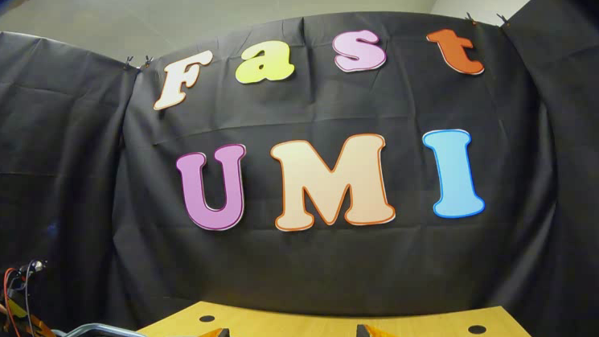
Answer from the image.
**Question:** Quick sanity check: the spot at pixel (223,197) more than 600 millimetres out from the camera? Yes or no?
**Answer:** Yes

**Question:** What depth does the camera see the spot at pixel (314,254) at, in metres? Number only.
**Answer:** 0.733

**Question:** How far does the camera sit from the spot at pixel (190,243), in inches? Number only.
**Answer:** 33.0

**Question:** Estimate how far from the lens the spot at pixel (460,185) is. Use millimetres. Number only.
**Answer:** 681

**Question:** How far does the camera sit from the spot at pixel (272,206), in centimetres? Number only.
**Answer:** 79.5

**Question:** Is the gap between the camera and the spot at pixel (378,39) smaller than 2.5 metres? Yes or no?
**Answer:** Yes

